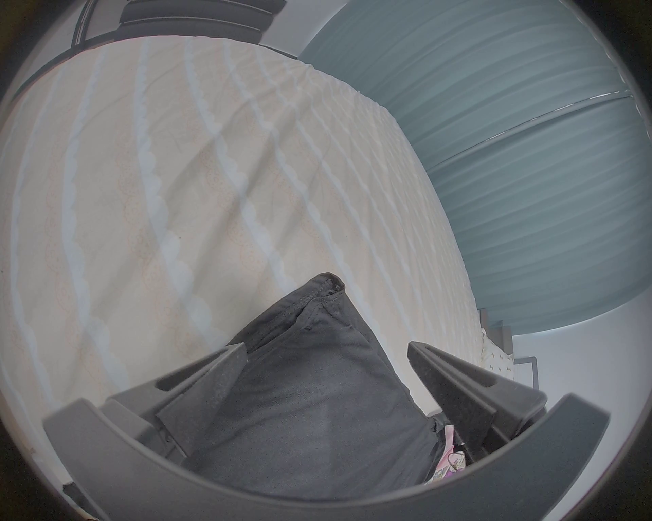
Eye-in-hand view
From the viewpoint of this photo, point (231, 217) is 13.8 cm away.
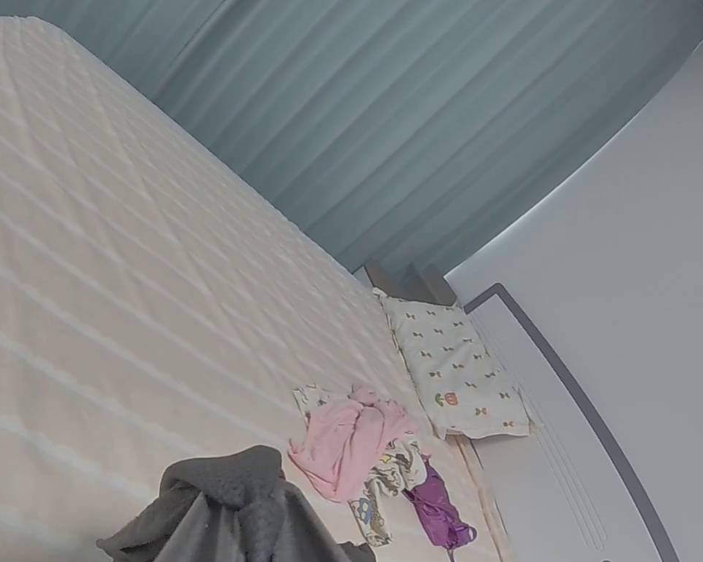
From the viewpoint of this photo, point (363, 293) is 153.3 cm away.
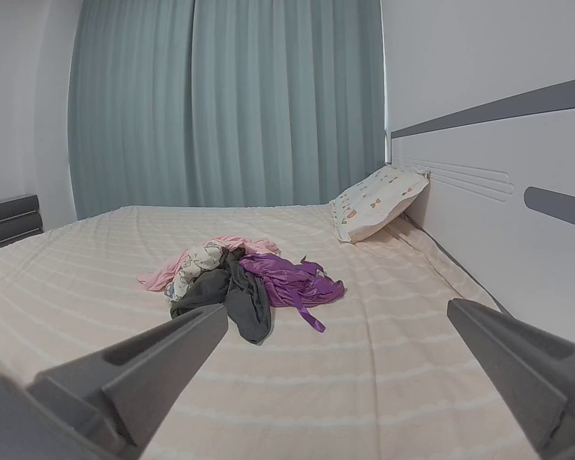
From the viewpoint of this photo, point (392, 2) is 98.0 cm away.
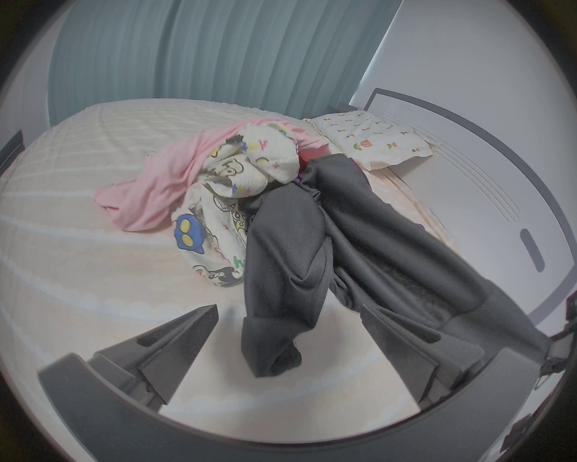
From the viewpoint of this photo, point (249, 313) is 11.3 cm away.
